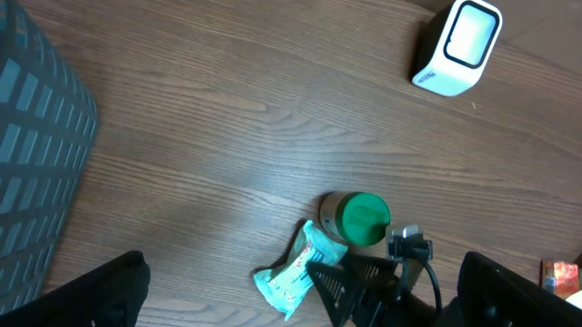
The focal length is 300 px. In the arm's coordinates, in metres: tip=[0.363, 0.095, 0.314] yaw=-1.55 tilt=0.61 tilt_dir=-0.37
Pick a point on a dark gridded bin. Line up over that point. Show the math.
Dark gridded bin: at (36, 154)
Where the gripper would land: (231, 211)
Error right in the picture ≈ -0.170 m
Error up in the picture ≈ 0.055 m
Picture right, in the arm's axes = (cos(yaw), sin(yaw)) = (cos(-1.55), sin(-1.55)) = (0.021, -1.000)
Picture up, in the arm's axes = (-sin(yaw), cos(yaw)) = (1.000, 0.021)
Move = error right × picture right + error up × picture up = -0.170 × (0.021, -1.000) + 0.055 × (1.000, 0.021) = (0.051, 0.171) m
Target = tip + move = (0.363, 0.095) + (0.051, 0.171) = (0.414, 0.266) m
Length of the move = √(0.051² + 0.171²) = 0.178 m
Lined up to begin with (within 0.02 m)? 0.178 ≥ 0.02, so no
